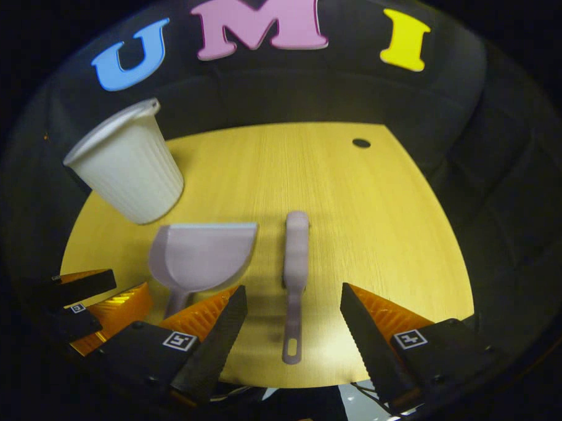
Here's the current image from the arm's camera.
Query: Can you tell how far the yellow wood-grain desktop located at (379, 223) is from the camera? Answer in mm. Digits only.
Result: 331
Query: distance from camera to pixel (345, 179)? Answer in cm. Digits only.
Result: 40.7
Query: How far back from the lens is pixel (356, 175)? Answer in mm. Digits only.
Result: 413
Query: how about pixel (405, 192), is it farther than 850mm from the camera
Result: No
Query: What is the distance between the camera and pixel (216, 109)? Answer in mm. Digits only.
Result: 525
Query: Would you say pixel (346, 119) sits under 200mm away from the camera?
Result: No
